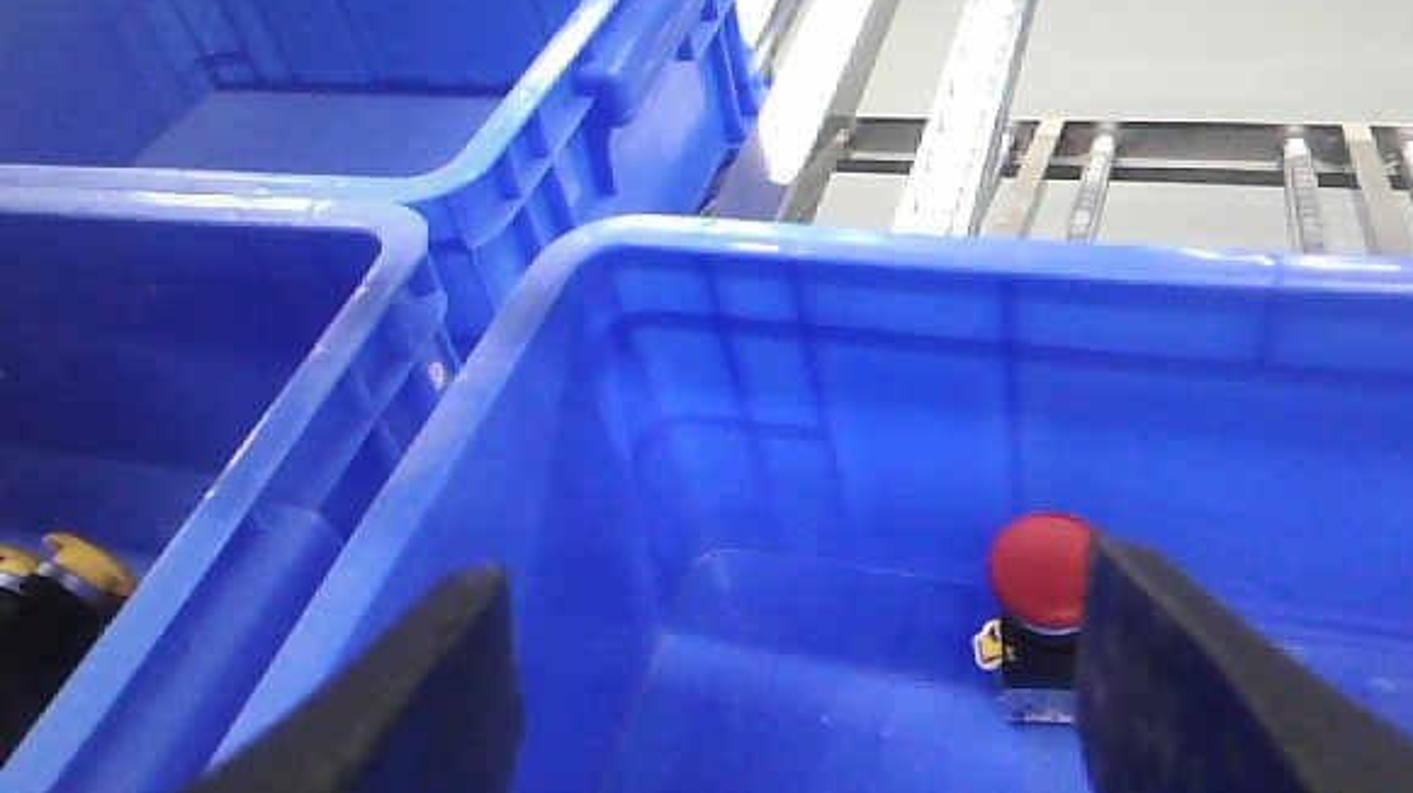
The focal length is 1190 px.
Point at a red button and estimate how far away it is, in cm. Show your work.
Location: (1039, 550)
Endpoints: (1029, 624), (1045, 514)
Apparent size = sqrt((1045 - 1029)^2 + (624 - 514)^2) = 111 px
True size: about 3.3 cm
Depth = focal length * true size / apparent size = 1190 * 3.3 / 111 = 35.4 cm
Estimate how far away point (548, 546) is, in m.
0.354
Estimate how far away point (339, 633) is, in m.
0.271
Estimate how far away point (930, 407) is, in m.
0.371
